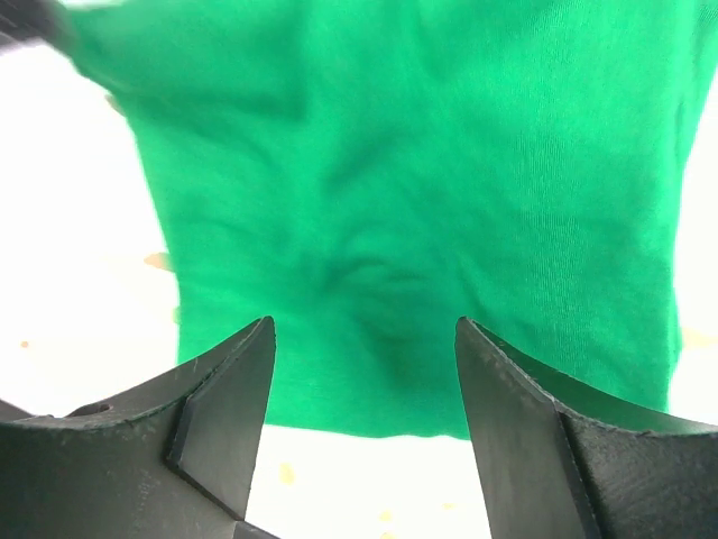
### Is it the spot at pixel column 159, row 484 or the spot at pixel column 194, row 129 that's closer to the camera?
The spot at pixel column 159, row 484.

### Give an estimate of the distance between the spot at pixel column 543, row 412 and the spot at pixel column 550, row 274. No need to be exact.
~4 in.

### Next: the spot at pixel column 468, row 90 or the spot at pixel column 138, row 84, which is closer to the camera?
The spot at pixel column 468, row 90.

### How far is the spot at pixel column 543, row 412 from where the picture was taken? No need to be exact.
~3 in.

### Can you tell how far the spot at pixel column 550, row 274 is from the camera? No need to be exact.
~6 in.

